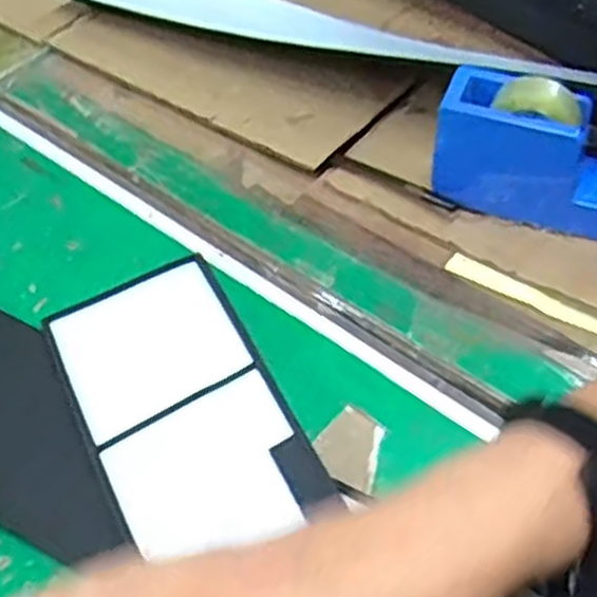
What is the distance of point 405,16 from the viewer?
0.678 meters

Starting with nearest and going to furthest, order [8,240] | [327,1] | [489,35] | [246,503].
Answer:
[246,503] < [8,240] < [489,35] < [327,1]

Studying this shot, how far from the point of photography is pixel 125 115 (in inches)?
24.81

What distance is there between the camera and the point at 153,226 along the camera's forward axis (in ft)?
1.841

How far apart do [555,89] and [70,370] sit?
0.319 metres

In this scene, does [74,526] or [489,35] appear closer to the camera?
[74,526]

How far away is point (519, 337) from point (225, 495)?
7.33 inches

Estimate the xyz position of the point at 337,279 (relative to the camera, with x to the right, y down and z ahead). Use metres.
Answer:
(0.025, -0.011, 0.514)

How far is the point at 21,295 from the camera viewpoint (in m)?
0.532

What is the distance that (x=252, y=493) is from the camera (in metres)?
0.414

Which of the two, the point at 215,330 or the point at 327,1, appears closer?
the point at 215,330

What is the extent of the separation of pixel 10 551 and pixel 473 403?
24.5 cm

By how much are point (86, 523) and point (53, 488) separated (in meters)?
0.027

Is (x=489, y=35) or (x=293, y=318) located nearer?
(x=293, y=318)

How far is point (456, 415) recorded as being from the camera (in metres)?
0.452

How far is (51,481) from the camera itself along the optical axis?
17.22 inches

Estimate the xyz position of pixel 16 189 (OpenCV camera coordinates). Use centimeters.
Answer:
(-18.5, -7.2, 59.3)

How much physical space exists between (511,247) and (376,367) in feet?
0.390

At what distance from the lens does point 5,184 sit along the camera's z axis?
0.596 m

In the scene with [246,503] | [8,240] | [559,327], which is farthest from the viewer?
[8,240]

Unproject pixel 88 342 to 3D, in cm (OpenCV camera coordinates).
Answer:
(-11.7, 2.6, 49.8)

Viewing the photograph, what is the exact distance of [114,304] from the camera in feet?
1.680

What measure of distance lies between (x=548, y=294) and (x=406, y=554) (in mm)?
253
